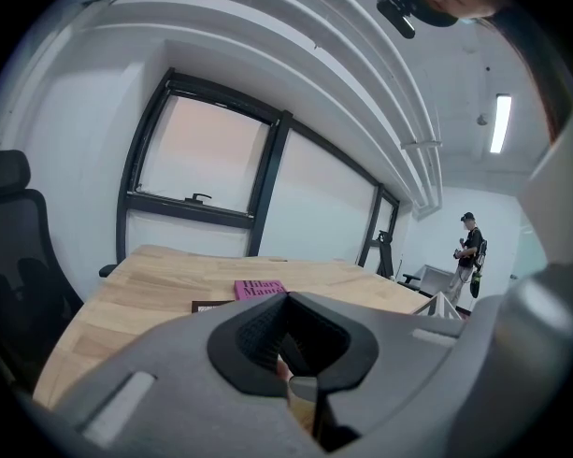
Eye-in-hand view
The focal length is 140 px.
### Estimate the distance between the camera and pixel (196, 207).
About 82 cm.

### Does the gap between the lens and pixel (253, 273) exceed 70 cm?
no

### Say the depth of pixel (386, 122).
Roughly 93 cm from the viewpoint.

### In the actual world, pixel (300, 122) is how far from pixel (222, 137)?
Estimated: 67 cm.

### How far away from the viewer does pixel (205, 123) sit?
The camera is 73 cm from pixel (205, 123).

### Would you say pixel (300, 122) lies more than 60 cm from where the camera is?
yes

